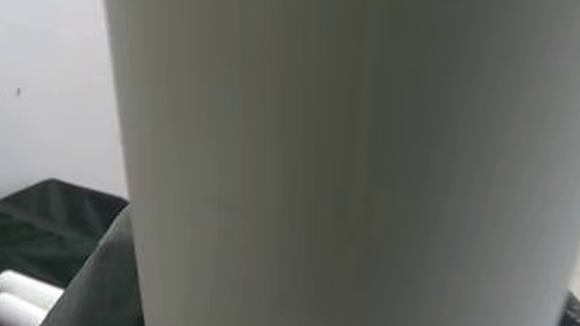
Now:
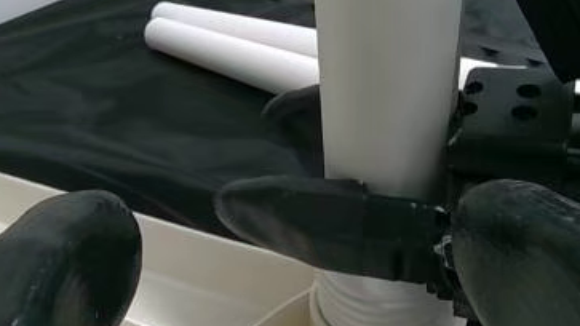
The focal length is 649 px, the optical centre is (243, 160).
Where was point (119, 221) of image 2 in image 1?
on the gripper
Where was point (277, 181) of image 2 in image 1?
out of view
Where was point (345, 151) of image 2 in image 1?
out of view
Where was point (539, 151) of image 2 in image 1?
out of view
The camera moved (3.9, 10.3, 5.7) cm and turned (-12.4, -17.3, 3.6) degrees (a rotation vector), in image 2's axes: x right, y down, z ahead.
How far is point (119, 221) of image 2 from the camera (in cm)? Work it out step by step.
Match in image 1: it moves with the camera, so can't triangulate
Depth ≈ 9.3 cm
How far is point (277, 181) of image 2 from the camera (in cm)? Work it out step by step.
Match in image 1: out of view, so can't triangulate
Depth ≈ 19.9 cm
